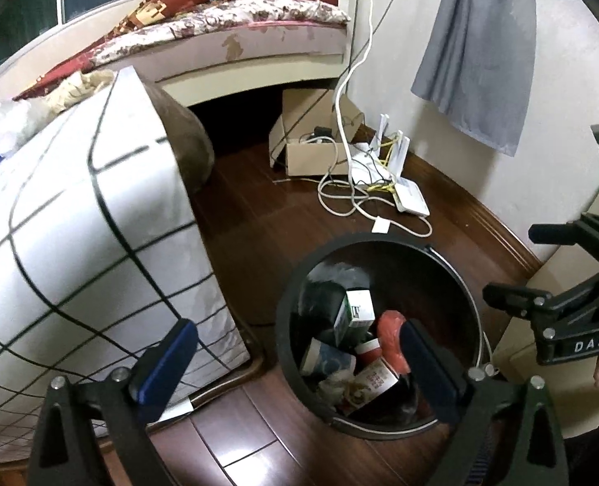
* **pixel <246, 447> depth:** 323 mm
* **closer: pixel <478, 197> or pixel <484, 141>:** pixel <484, 141>
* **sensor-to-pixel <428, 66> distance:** 430 mm
